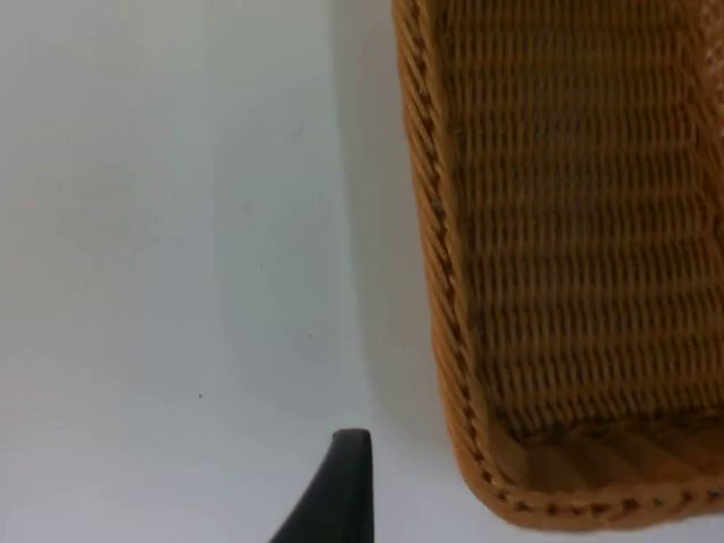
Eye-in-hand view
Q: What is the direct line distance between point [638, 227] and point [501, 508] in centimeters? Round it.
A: 17cm
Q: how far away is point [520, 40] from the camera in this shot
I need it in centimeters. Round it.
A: 36cm
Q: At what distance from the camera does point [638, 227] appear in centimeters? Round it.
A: 35cm
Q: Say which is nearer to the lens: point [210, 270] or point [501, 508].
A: point [501, 508]
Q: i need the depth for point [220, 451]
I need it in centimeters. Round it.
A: 31cm
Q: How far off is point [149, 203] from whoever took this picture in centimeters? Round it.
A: 33cm
